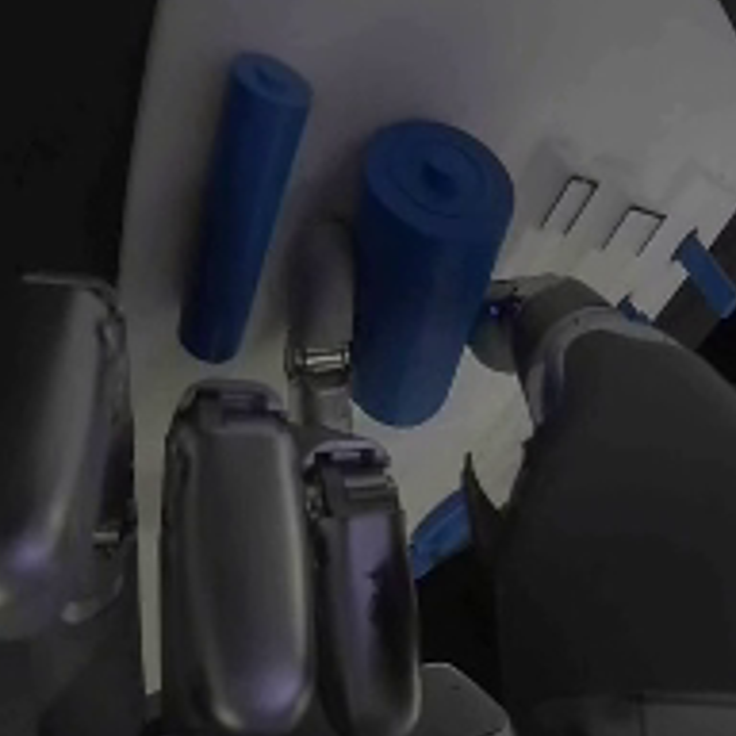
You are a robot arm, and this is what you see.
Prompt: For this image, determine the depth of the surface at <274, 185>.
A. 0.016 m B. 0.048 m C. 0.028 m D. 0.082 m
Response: D

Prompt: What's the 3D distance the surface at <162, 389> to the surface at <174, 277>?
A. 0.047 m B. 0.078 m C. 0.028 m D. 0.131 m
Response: C

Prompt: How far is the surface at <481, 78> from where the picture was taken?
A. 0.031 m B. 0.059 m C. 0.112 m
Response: C

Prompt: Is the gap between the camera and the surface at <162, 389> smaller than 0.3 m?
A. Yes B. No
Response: A

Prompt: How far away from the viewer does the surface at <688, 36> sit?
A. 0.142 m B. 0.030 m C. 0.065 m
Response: A

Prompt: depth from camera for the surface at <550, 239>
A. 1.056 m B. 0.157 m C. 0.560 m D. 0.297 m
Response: B

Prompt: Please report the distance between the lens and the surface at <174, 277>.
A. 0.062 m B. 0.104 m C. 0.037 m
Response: B

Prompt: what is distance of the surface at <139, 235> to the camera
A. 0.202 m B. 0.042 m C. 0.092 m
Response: C

